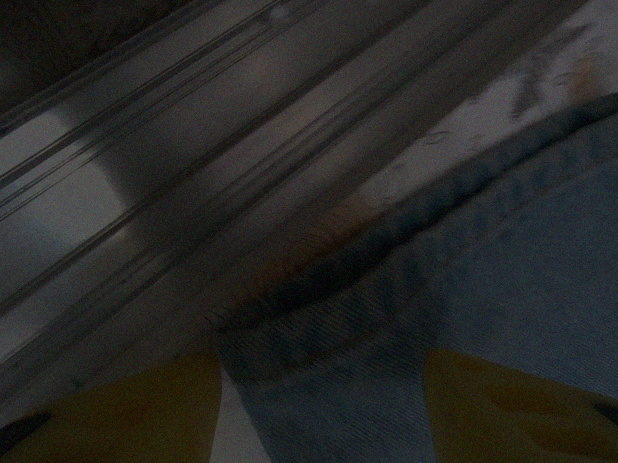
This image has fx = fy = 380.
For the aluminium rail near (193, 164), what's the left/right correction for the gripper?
3.2 centimeters left
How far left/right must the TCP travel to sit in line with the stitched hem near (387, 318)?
1.8 centimeters right
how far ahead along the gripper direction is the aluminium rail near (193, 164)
2.5 centimeters
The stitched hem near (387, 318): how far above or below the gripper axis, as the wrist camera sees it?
0.8 centimeters up
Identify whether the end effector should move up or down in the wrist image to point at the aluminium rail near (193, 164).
up
